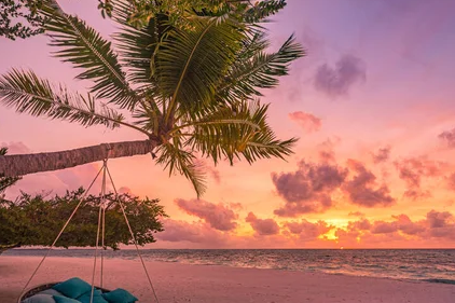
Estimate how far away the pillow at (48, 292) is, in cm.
519.3
